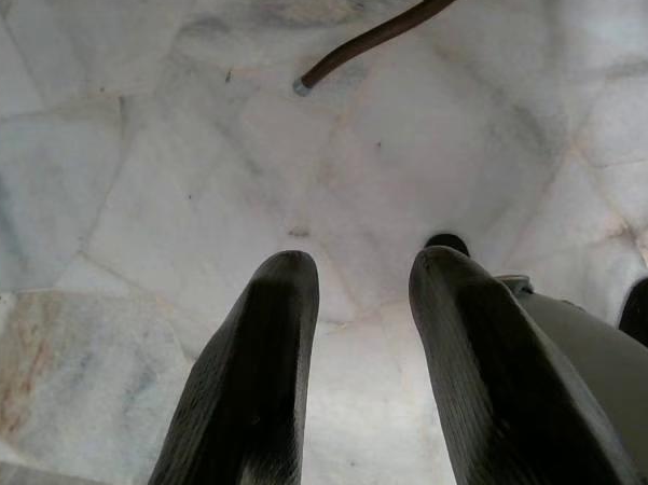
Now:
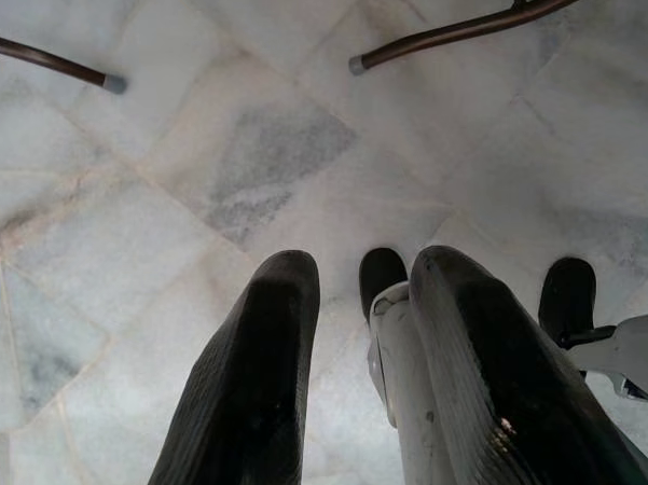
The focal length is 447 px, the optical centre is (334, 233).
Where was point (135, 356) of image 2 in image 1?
[339, 380]
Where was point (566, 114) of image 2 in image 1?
out of view
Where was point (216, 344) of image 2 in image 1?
on the gripper
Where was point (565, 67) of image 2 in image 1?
out of view
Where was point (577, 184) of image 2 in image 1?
out of view
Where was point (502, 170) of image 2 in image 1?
out of view
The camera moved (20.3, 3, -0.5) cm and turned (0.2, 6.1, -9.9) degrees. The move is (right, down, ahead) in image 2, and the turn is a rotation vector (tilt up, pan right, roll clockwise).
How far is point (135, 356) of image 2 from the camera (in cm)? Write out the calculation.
Same point in image 1: (339, 380)
Lens distortion: small
Corrected for the turn = (339, 380) rotated by (-0.2, -6.1, 9.9) degrees = (266, 377)
Disparity in x = 266 - 135 = 131 px
Pixels from centre = 266 - 334 = -68 px
Depth = (focal length * move right - pixels from centre * move ahead) / disparity = (447 * 20.3 - (-68) * (-0.5)) / 131 = (9074.1 - 34) / 131 = 9040.1 / 131 = 69.0 cm
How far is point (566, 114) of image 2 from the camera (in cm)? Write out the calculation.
Same point in image 1: out of view, so can't triangulate
Estimated depth ≈ 66.5 cm
